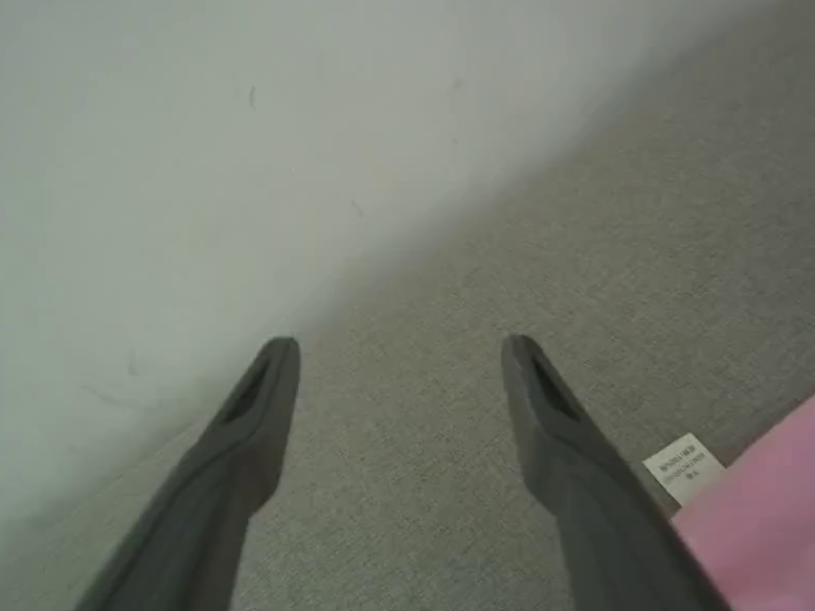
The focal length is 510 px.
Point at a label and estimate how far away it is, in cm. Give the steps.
Location: (686, 469)
Edge pixels: (661, 485), (706, 449)
Apparent span = √((706 − 661)² + (485 − 449)²) = 58 px
Real span ≈ 2.6 cm
Depth = focal length × real span / apparent span = 510 × 2.6 / 58 = 22.9 cm
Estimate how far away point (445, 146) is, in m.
0.45
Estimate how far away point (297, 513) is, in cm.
28.1
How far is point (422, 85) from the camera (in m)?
0.40
